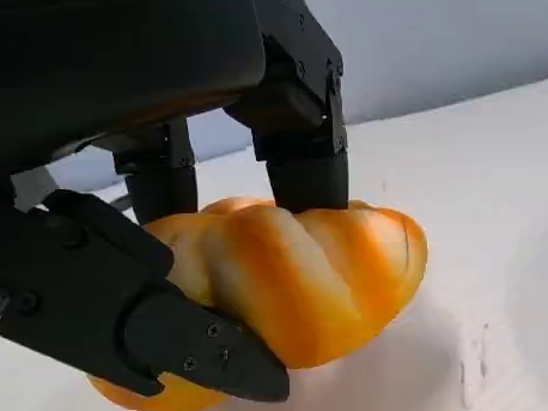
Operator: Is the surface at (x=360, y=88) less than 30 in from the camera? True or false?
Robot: True.
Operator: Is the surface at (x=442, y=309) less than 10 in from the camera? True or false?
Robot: True.
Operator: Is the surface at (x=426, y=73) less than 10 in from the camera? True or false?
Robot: False.
